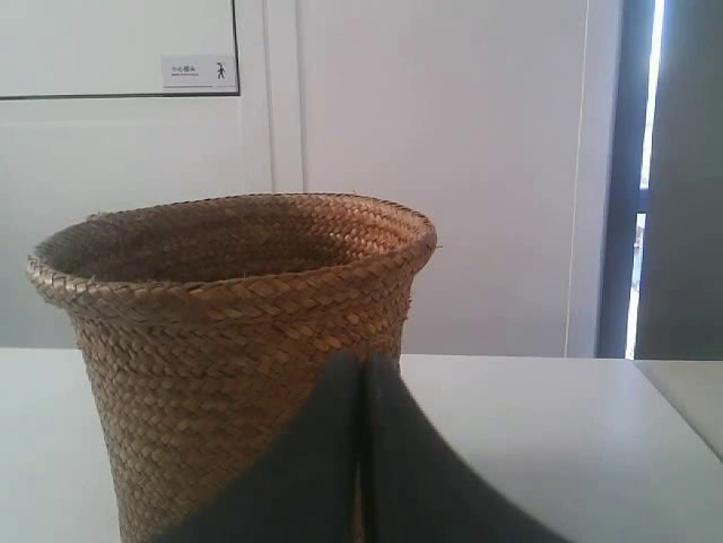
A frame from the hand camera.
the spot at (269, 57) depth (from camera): 897 mm.
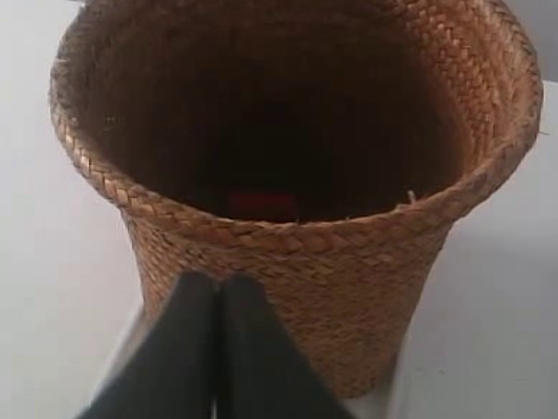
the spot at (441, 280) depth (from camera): 553 mm.
